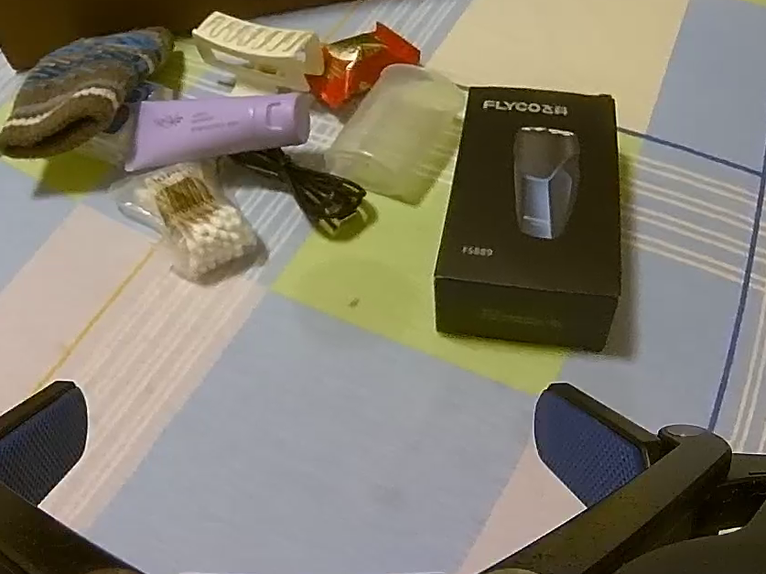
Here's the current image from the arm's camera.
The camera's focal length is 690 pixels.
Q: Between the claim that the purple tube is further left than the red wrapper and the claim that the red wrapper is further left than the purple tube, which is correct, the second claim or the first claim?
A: The first claim
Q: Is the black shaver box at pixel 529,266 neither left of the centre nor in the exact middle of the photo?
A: Yes
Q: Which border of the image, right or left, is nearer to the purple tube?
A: Left
